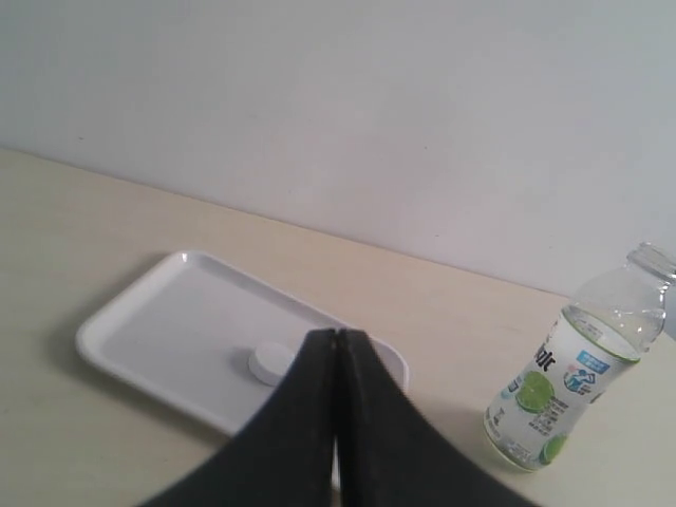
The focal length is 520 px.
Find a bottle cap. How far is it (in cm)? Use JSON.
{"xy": [267, 363], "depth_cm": 42.8}
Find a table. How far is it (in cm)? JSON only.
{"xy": [63, 211], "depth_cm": 51.8}
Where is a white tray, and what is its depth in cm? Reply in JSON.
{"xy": [138, 321], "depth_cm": 42.6}
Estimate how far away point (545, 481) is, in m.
0.463
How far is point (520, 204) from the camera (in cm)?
77.4
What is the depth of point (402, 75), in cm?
63.0
